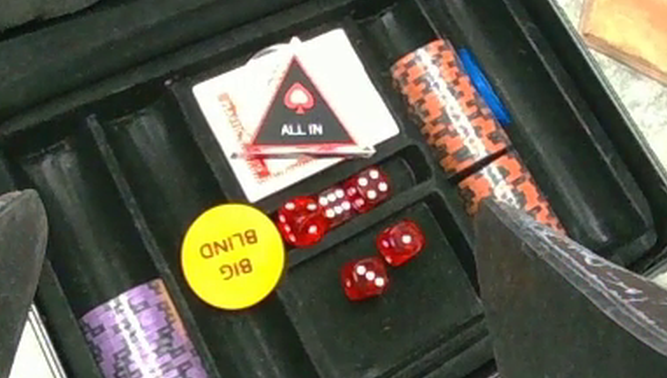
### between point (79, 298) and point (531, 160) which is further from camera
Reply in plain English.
Of point (79, 298) and point (531, 160), the one farther from the camera is point (531, 160).

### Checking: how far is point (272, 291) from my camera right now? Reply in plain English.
The z-distance from the camera to point (272, 291) is 14.2 inches.

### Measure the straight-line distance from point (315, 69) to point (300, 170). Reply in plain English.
The direct distance between point (315, 69) and point (300, 170) works out to 2.0 inches.

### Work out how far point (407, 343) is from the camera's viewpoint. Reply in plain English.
From the viewpoint of this photo, point (407, 343) is 15.3 inches away.

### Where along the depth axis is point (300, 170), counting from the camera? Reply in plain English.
From where the picture was taken, point (300, 170) is about 14.9 inches away.

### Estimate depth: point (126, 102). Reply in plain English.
The z-distance from the camera to point (126, 102) is 14.1 inches.

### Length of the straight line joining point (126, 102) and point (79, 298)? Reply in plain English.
The 3D distance between point (126, 102) and point (79, 298) comes to 3.7 inches.

